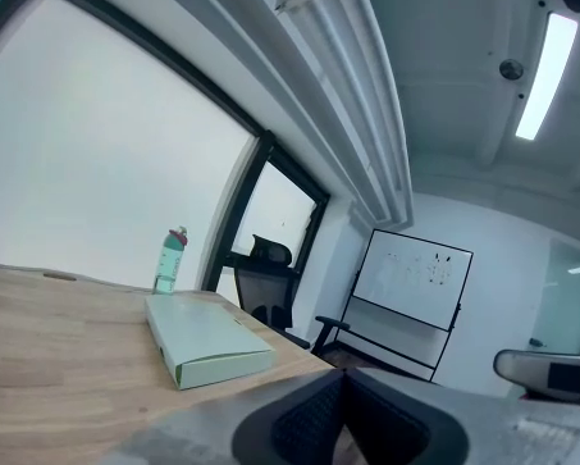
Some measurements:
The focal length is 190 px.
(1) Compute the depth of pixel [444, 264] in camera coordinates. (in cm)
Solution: 158 centimetres
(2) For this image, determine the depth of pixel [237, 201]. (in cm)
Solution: 127 centimetres
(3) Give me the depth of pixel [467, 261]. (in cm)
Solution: 143 centimetres
